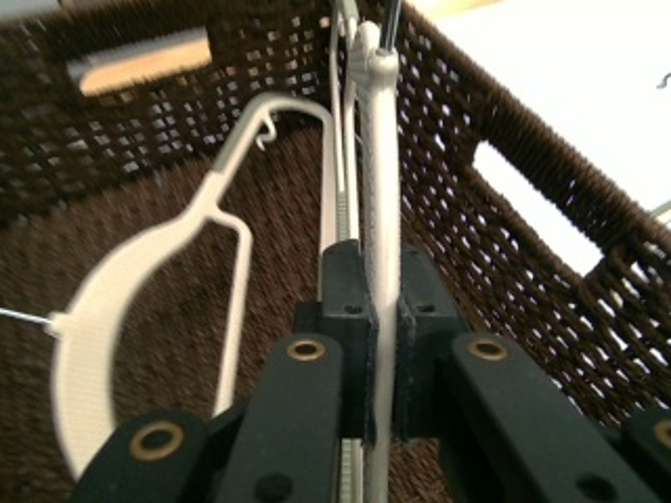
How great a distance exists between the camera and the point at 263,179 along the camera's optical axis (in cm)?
31.6

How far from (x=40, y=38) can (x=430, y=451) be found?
0.933 feet

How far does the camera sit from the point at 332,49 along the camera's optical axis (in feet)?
1.01

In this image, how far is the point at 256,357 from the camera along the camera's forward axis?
0.824 ft

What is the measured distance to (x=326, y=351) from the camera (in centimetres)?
7.3

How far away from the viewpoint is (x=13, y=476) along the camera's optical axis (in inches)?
8.17

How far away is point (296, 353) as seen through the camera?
7.4 centimetres

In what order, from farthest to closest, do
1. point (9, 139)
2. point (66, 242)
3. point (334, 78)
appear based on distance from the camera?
1. point (334, 78)
2. point (66, 242)
3. point (9, 139)

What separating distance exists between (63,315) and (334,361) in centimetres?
14.8

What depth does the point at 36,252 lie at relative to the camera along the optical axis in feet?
0.89

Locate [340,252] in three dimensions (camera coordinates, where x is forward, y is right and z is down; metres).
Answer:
(0.114, 0.001, 0.000)

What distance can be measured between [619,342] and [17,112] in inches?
12.37

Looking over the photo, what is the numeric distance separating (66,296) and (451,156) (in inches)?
9.18

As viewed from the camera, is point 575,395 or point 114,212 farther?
point 114,212

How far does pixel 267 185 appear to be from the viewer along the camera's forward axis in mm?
313

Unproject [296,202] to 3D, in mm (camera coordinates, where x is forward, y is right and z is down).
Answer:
(308, -27, -33)
